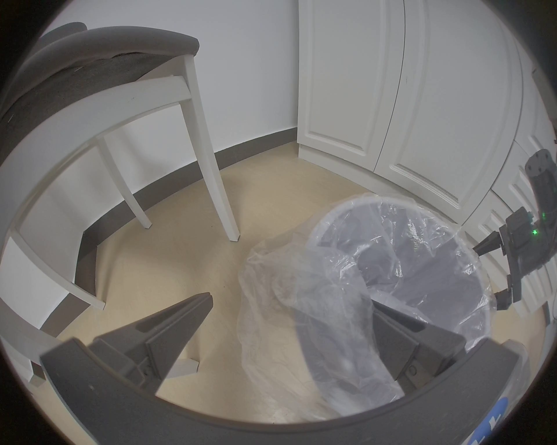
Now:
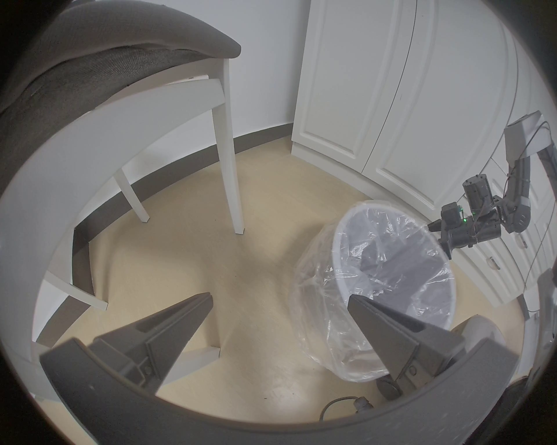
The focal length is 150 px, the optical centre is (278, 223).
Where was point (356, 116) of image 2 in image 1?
[361, 108]
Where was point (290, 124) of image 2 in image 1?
[295, 128]
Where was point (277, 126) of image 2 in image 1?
[284, 131]
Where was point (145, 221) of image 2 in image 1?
[147, 227]
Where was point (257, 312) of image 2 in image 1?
[242, 329]
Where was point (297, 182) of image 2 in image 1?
[302, 185]
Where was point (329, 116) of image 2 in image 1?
[332, 112]
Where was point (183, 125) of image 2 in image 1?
[184, 134]
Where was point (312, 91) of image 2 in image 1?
[312, 88]
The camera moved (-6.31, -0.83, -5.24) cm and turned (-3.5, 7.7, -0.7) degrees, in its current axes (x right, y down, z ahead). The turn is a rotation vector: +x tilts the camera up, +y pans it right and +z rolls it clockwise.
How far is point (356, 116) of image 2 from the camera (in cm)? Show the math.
In image 1: (361, 108)
Lens distortion: too large to triangulate
Depth by eye ≈ 46.4 cm
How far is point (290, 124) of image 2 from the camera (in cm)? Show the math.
In image 1: (295, 128)
Lens distortion: too large to triangulate
Depth by eye ≈ 94.2 cm
